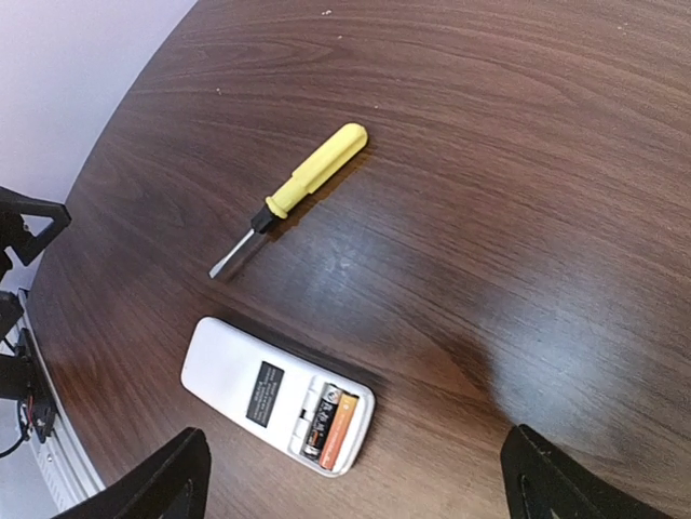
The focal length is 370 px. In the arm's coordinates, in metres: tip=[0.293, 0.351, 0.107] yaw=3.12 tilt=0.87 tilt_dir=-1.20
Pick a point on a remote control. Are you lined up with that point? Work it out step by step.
Remote control: pixel (259, 389)
Spot straight below the gripper: (432, 423)
Gap right in the picture ≈ -0.094 m
Gap up in the picture ≈ 0.019 m
Picture right, in the arm's axes = (cos(yaw), sin(yaw)) = (cos(3.12), sin(3.12)) = (-1.000, 0.022)
Picture up, in the arm's axes = (-sin(yaw), cos(yaw)) = (-0.022, -1.000)
Move = gap right × picture right + gap up × picture up = -0.094 × (-1.000, 0.022) + 0.019 × (-0.022, -1.000) = (0.094, -0.021) m
Goal = tip + move = (0.293, 0.351) + (0.094, -0.021) = (0.387, 0.330) m
Length of the move = √(0.094² + (-0.021)²) = 0.096 m
Lined up (within 0.02 m)? 0.096 ≥ 0.02, so no
